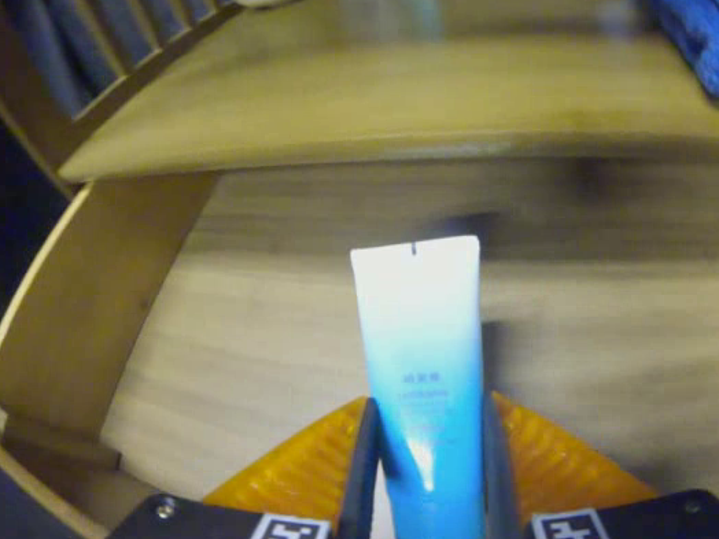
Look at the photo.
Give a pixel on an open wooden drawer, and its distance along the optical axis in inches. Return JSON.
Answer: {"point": [670, 369], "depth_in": 7.1}
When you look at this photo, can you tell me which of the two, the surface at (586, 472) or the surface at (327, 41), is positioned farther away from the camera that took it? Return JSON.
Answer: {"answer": "surface at (327, 41)"}
